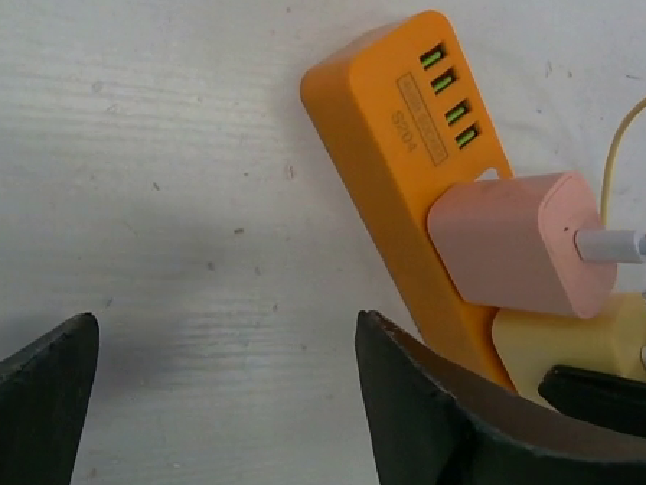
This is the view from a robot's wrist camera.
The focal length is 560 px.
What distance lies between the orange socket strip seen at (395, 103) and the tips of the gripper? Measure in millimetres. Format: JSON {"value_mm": 92}
